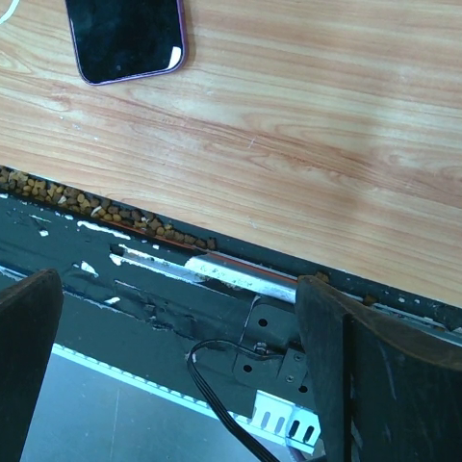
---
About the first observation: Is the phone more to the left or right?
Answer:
left
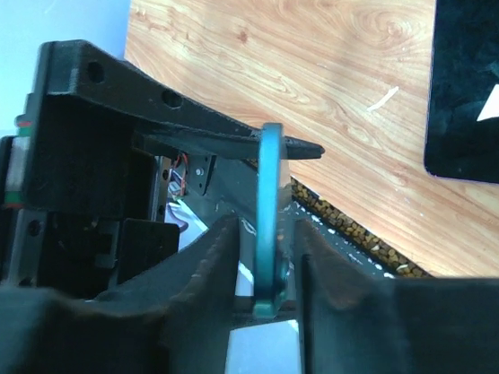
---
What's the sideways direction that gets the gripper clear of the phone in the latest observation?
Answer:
left
